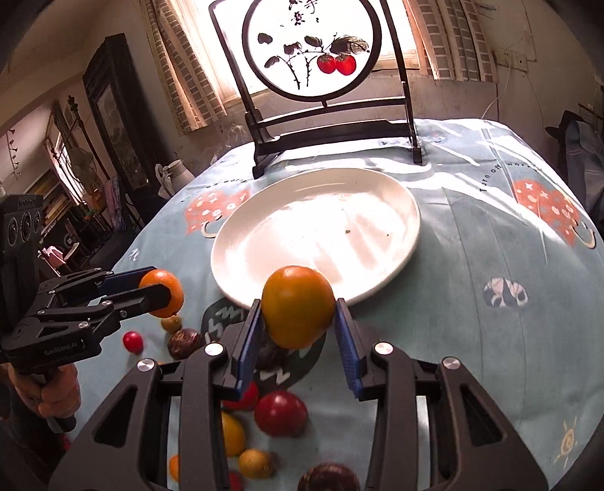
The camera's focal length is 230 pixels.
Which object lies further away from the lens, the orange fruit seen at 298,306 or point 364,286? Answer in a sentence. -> Point 364,286 lies farther out.
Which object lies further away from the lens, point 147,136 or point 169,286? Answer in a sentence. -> Point 147,136 lies farther out.
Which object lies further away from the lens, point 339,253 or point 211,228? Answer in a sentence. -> Point 211,228 lies farther out.
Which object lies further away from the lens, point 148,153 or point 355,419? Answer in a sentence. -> Point 148,153 lies farther out.
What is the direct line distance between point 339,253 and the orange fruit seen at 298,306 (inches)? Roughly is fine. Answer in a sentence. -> That's roughly 6 inches.
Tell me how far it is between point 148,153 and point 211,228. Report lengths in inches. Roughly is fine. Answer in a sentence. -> I'd say 55 inches.
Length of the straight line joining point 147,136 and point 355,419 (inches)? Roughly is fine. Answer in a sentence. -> It's about 70 inches.
